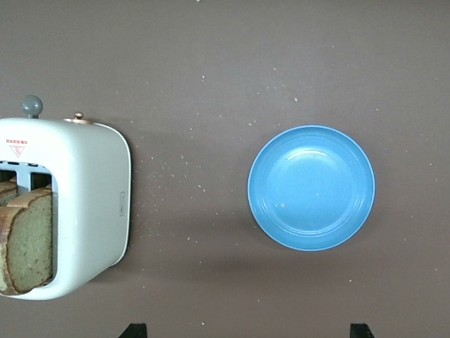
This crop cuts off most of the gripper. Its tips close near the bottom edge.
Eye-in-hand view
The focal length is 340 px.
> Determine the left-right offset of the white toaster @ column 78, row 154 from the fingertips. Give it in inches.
My estimate is 8.7 in to the left.
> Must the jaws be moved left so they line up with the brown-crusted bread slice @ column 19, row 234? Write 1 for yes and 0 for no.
1
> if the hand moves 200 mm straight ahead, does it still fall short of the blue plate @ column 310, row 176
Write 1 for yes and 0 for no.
1
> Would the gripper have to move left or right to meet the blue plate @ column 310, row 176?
For the blue plate @ column 310, row 176, it's right.
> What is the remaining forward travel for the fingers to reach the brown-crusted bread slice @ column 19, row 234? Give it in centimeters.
Roughly 18.9 cm ahead of the tips.
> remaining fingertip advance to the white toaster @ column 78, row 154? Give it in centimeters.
Estimated 25.2 cm.
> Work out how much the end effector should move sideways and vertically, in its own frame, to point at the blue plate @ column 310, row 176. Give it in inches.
Shift 2.8 in to the right and 2.6 in up.
